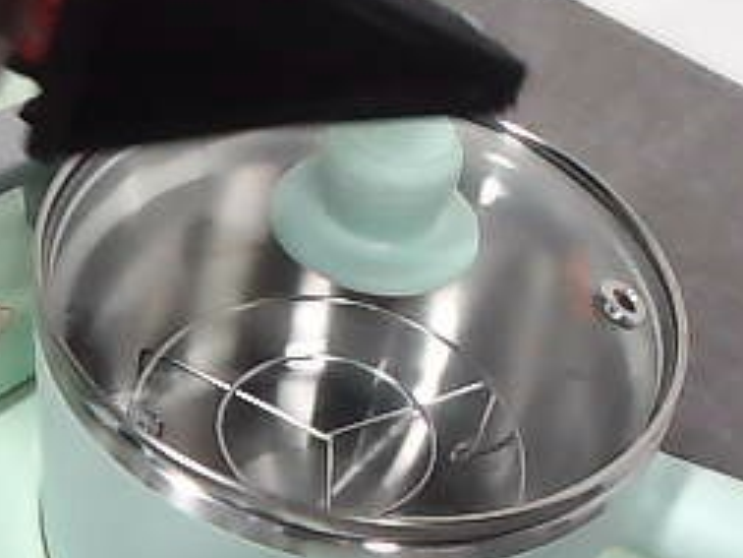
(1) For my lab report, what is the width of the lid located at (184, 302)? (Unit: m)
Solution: I'd put it at 0.079 metres.
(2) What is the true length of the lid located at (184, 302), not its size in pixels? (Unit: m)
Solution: My estimate is 0.146 metres.
